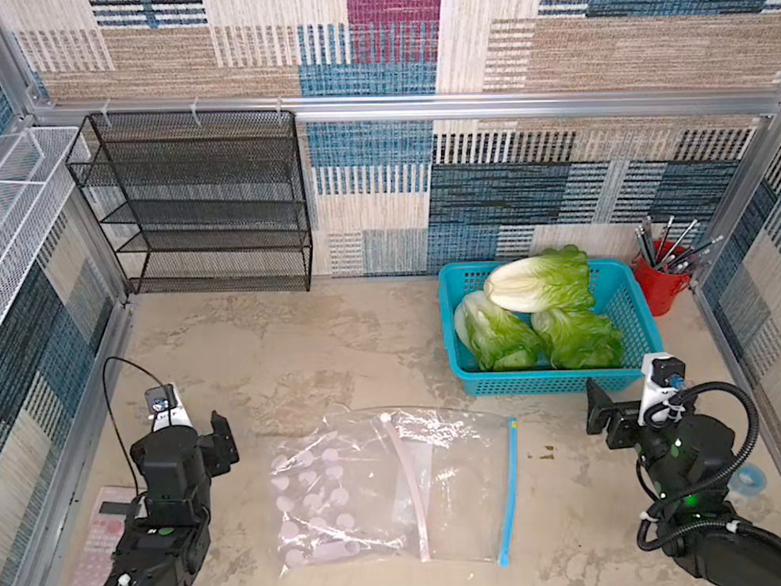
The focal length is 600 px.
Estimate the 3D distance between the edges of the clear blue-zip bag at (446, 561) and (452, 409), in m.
0.245
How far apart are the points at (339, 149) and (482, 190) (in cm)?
27.3
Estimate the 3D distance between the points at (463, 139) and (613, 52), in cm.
26.2
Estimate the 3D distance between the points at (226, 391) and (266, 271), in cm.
29.2
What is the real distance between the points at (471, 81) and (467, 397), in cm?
51.8
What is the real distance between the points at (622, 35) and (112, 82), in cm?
77.5
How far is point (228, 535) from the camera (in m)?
0.900
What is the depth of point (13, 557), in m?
0.905
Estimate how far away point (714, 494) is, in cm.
67.7
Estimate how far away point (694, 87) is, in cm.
95.9
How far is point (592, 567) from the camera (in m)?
0.868
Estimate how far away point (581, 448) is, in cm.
98.4
